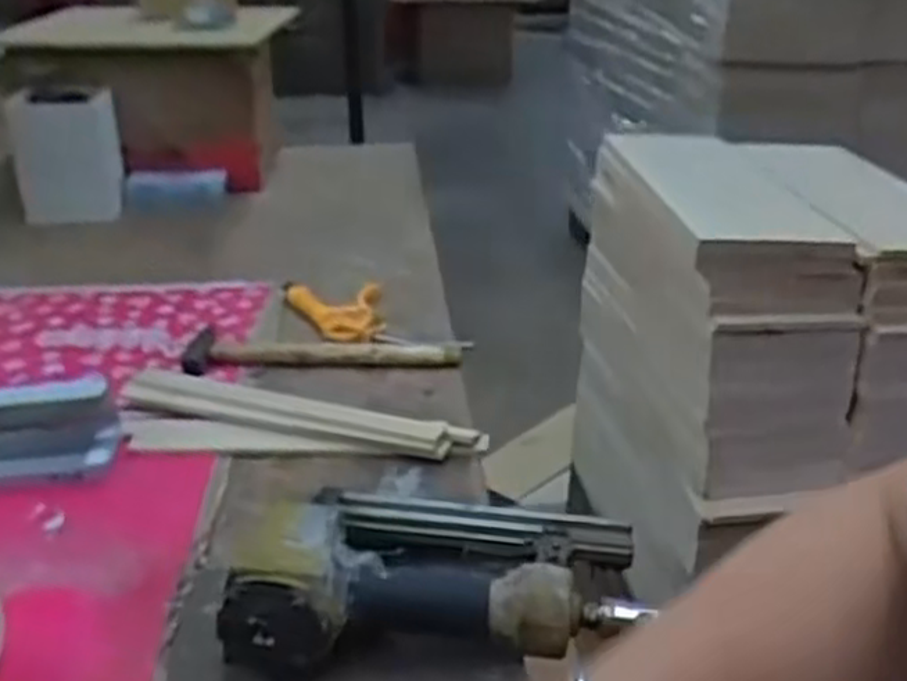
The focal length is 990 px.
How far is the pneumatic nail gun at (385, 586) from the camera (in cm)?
60.9
